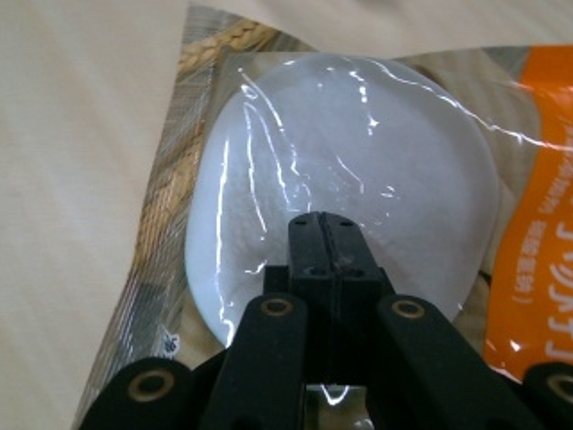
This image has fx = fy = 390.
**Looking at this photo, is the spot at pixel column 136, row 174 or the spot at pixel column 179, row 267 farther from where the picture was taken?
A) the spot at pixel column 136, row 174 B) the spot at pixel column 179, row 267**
A

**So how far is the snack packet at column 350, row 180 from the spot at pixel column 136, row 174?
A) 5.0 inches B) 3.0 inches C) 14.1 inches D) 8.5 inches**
B

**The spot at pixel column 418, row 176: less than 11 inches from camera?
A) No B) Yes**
B

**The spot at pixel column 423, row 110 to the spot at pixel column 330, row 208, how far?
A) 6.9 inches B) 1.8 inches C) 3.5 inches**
B

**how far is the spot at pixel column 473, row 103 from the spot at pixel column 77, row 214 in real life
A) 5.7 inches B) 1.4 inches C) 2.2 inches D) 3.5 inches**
A

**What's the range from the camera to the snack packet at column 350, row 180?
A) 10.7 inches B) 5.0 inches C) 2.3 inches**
B

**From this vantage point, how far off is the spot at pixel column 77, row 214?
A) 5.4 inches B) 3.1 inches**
A

